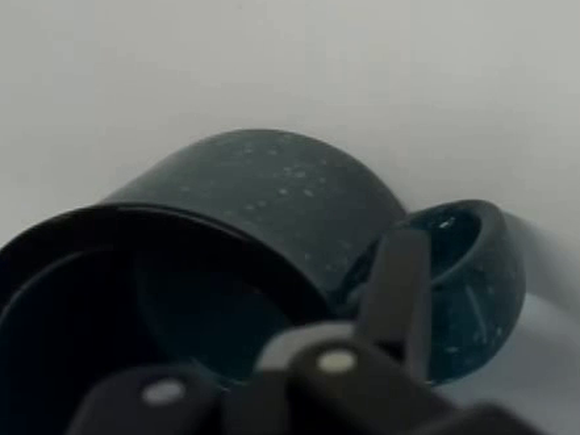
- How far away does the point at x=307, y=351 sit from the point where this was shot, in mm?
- Maybe 120 millimeters.
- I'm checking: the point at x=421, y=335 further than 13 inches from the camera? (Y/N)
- N
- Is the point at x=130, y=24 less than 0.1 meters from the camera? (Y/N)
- N
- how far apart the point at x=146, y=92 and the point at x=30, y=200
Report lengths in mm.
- Close to 57 millimeters.
